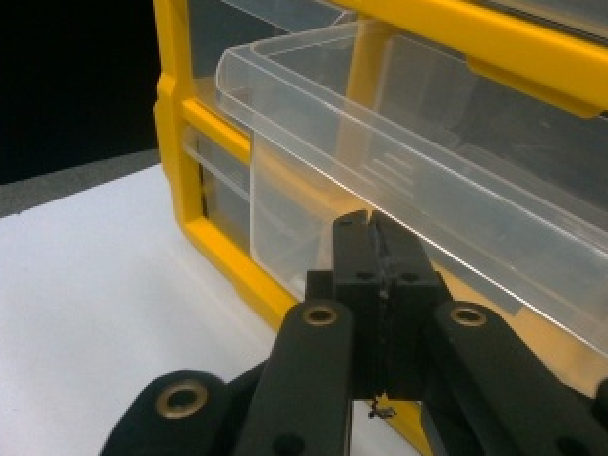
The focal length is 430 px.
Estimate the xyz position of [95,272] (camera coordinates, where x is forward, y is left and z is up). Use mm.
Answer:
(309, 147, -31)

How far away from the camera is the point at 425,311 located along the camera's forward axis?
8.0 centimetres

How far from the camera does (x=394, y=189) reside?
9.5cm

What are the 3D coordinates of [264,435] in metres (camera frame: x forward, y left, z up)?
(0.050, 0.005, -0.024)

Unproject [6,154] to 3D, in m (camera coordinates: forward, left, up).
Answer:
(1.015, 0.684, 0.170)

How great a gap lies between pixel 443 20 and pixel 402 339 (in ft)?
0.31

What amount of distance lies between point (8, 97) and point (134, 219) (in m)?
0.82

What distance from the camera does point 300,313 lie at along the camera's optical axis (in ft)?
0.24

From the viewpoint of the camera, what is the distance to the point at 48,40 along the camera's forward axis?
0.93m

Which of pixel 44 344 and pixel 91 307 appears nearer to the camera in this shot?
pixel 44 344

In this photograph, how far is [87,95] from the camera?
103.6cm

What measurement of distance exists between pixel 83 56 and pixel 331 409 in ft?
3.72

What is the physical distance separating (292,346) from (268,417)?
0.01 meters

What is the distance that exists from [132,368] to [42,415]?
4.8cm

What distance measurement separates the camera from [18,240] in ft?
1.06

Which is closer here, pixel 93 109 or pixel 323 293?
pixel 323 293

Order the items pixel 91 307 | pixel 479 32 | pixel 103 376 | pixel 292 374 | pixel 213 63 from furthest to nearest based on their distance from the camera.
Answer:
pixel 91 307 → pixel 103 376 → pixel 213 63 → pixel 479 32 → pixel 292 374

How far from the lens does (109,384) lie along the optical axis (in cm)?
25.0

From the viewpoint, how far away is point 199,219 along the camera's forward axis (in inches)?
12.66

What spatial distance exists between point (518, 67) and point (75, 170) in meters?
1.24

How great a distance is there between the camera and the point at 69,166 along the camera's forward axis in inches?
44.18

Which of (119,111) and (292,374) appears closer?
(292,374)

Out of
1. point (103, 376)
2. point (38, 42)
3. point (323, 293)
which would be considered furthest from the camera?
point (38, 42)
